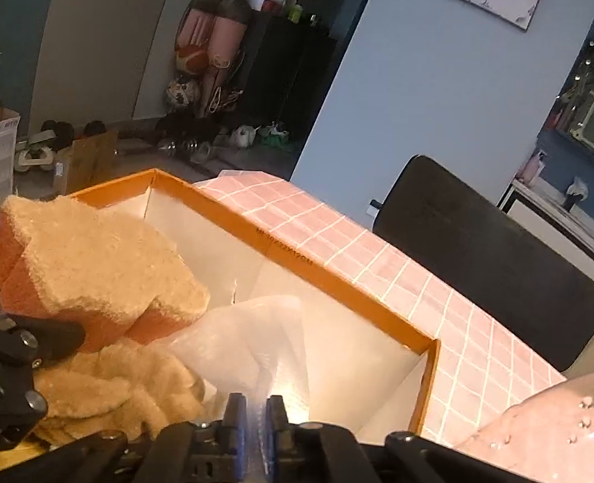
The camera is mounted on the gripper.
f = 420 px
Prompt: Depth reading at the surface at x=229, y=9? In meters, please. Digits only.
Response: 2.54

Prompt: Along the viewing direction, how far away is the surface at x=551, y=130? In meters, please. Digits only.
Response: 1.96

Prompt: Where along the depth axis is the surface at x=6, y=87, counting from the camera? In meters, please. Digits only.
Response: 1.56

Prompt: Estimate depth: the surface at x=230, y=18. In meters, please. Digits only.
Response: 2.55

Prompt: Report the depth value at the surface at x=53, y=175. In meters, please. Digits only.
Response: 1.76

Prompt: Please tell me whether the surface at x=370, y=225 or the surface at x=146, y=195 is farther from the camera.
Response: surface at x=370, y=225

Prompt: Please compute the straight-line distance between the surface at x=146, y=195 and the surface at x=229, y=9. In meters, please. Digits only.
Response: 2.78

